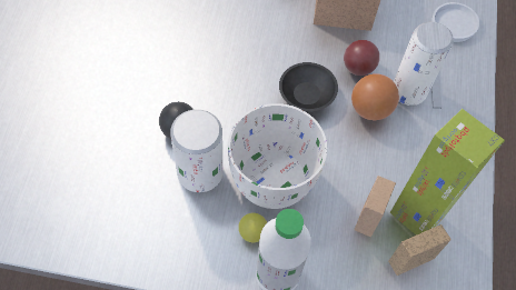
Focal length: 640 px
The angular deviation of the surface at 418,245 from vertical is 89 degrees.
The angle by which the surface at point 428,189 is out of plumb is 0 degrees.
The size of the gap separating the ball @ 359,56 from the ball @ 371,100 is 1.6 cm.
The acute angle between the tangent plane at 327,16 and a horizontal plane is 90 degrees.
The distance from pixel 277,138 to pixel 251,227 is 14.9 cm.
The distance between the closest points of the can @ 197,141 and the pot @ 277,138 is 0.7 cm.
